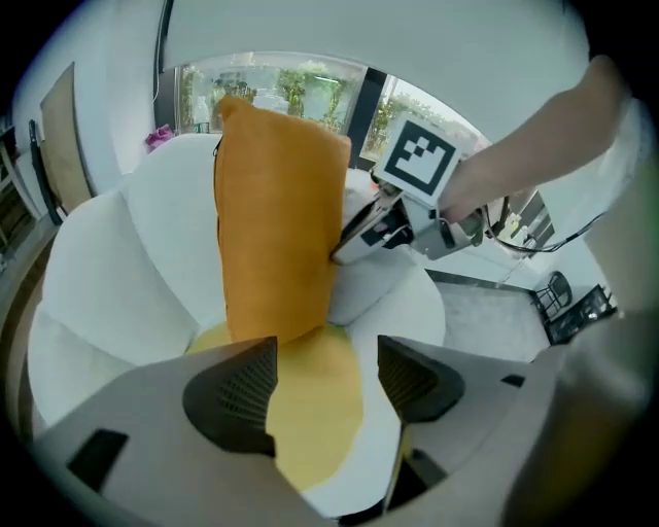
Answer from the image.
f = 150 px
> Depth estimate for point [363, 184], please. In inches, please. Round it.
Estimated at 20 inches.
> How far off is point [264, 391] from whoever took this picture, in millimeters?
Its depth is about 68 millimeters.
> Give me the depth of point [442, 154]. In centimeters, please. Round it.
10 centimeters or so.
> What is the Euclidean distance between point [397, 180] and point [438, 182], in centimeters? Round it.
It's about 4 centimeters.
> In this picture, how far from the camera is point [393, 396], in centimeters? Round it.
It's about 7 centimeters away.
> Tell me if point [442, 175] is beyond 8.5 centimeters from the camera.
Yes.
